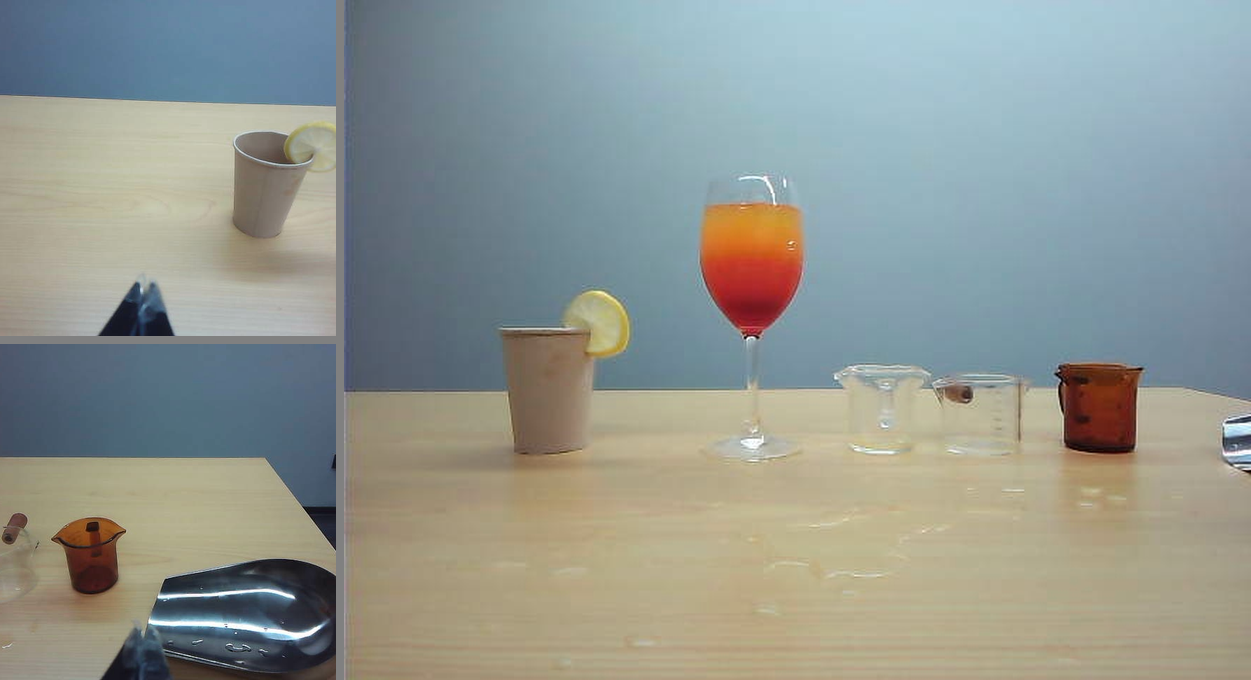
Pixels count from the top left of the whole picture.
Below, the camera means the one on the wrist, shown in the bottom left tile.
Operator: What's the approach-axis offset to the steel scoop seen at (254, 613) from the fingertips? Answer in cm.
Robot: About 13.0 centimeters
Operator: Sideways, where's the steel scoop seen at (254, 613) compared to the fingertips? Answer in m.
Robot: Right by 0.076 meters
